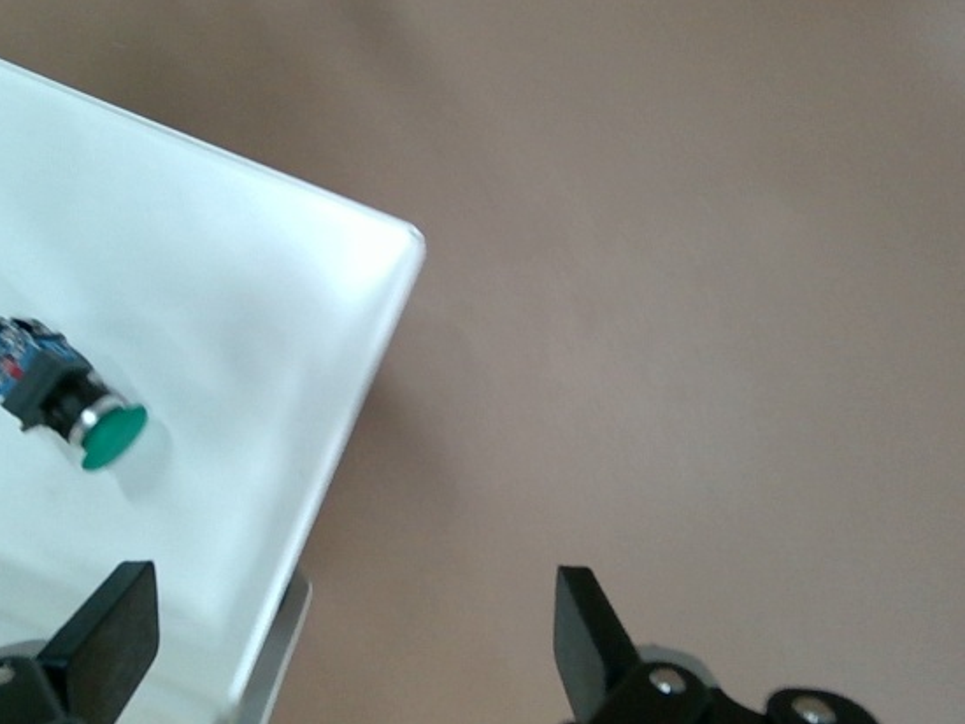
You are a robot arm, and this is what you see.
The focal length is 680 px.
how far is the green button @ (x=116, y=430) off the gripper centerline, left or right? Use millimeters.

Around 123 mm to the left.

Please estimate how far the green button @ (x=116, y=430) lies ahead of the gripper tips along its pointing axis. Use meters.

0.152 m from the fingertips.

